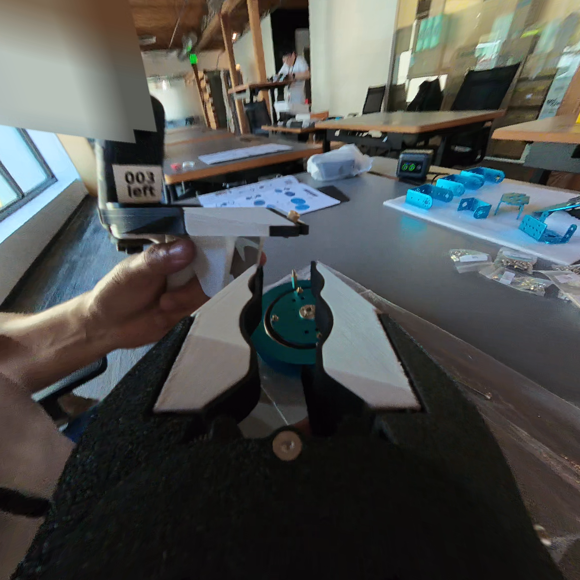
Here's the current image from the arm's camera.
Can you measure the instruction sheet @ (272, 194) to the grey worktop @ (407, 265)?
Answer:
Approx. 43.4 cm
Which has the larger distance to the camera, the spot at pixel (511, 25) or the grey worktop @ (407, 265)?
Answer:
The spot at pixel (511, 25)
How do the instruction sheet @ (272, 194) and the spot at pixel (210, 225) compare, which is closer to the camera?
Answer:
The spot at pixel (210, 225)
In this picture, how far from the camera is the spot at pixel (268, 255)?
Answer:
Approx. 41.0 cm
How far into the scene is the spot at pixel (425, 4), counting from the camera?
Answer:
Approx. 372.4 cm
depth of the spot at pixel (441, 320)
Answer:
Approx. 26.0 cm
